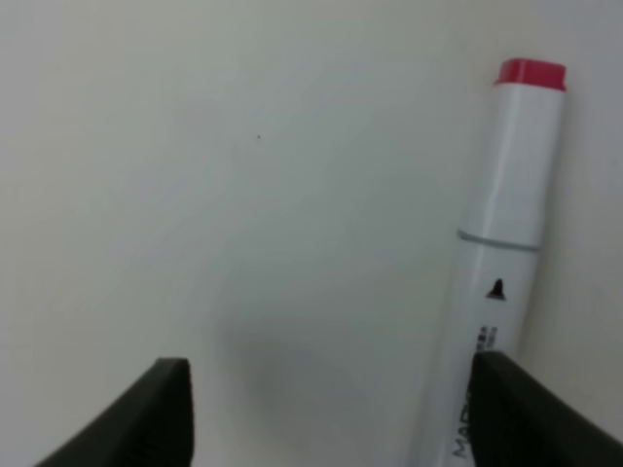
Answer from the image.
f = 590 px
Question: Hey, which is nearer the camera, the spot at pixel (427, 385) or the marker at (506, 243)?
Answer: The marker at (506, 243)

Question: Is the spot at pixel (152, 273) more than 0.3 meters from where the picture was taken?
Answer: Nope

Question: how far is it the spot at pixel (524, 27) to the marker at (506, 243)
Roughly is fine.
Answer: 0.05 meters

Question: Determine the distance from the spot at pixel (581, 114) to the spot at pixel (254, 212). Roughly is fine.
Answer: 0.08 meters

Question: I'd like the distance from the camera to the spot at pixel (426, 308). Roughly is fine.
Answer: 0.14 meters

